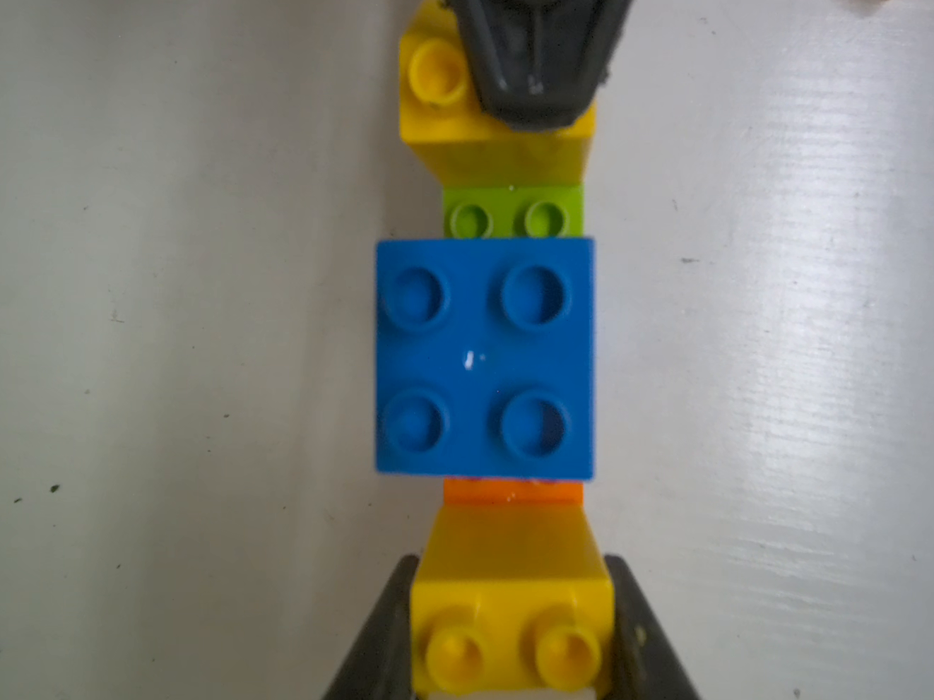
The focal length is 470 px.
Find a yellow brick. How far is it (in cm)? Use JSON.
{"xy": [511, 632], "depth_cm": 7.3}
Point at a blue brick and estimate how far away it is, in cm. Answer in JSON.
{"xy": [485, 357], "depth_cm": 7.7}
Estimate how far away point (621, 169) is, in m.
0.159
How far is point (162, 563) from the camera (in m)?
0.173
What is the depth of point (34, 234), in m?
0.182
